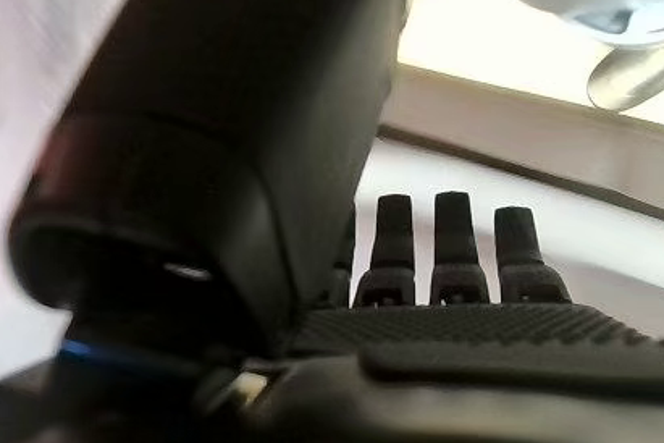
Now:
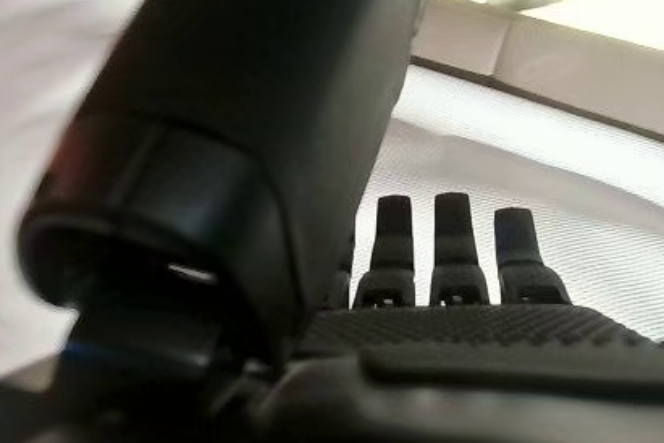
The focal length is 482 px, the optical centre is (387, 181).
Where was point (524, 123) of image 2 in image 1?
out of view
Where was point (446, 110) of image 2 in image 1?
[578, 228]
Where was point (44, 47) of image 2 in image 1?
hidden
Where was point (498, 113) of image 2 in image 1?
[640, 234]
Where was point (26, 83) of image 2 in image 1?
hidden
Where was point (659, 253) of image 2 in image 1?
out of view
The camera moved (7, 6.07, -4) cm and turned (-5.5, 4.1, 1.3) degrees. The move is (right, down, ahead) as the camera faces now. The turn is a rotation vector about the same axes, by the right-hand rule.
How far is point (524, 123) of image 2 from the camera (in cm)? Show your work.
In image 1: out of view, so can't triangulate
Depth ≈ 43.1 cm
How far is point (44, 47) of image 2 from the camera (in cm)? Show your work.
In image 1: hidden, so can't triangulate
Depth ≈ 48.0 cm
